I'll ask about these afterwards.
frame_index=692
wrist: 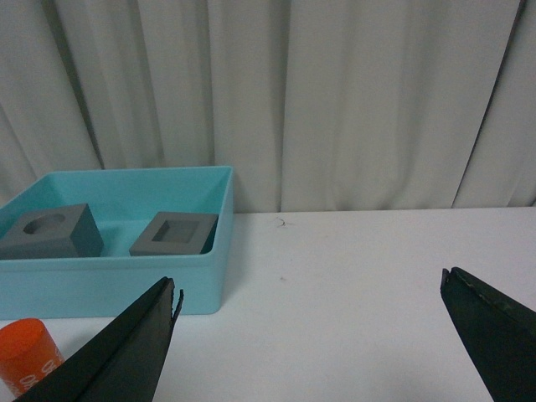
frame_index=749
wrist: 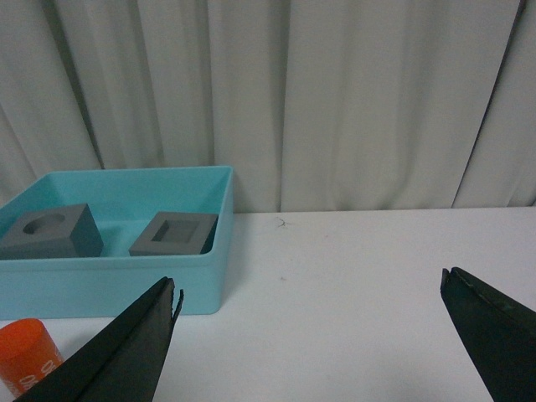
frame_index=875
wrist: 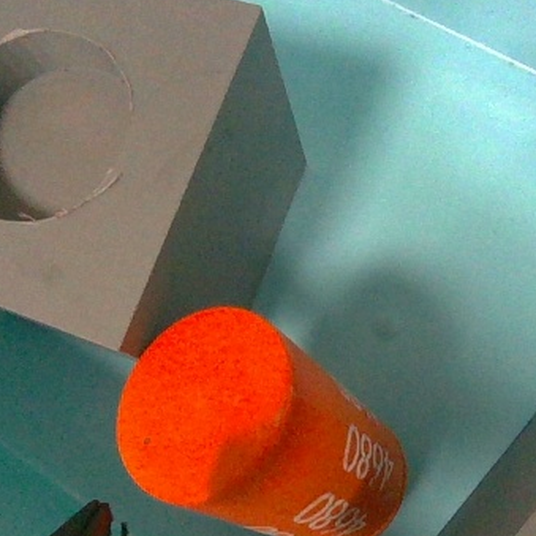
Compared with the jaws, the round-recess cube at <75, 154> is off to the left.
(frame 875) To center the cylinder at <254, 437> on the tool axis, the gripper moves 0.6 inches to the left and 0.2 inches up.
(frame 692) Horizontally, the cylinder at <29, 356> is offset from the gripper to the left.
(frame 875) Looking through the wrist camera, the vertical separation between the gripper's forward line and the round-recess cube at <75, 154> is 1.4 inches up.
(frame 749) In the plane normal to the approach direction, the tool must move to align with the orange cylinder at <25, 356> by 8.8 inches to the left and 7.6 inches down.
